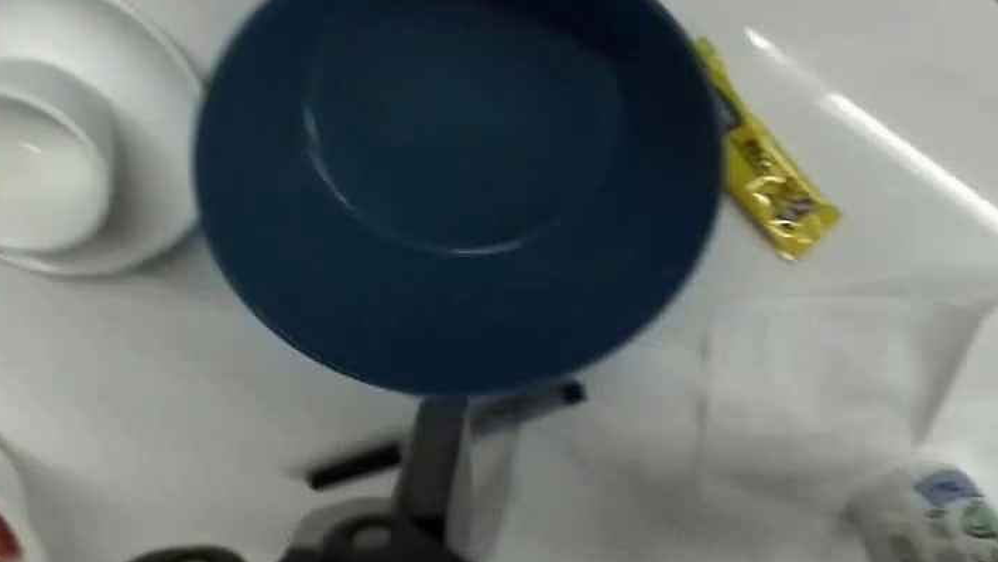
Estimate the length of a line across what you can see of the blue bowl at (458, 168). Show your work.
Real size: about 18.2 cm
Edges: (195, 159), (720, 159)
Apparent size = 720 - 195 = 525 px
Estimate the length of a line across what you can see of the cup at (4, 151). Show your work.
Real size: about 6.7 cm
Edges: (4, 60), (4, 250)
Apparent size = 250 - 60 = 190 px
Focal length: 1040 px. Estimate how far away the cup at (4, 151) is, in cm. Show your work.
Depth = focal length * real size / apparent size = 1040 * 6.7 / 190 = 36.7 cm
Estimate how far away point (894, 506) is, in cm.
50.2
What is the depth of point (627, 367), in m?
0.478
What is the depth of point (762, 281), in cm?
45.7
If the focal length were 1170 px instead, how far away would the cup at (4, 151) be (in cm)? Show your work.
Depth = focal length * real size / apparent size = 1170 * 6.7 / 190 = 41.3 cm
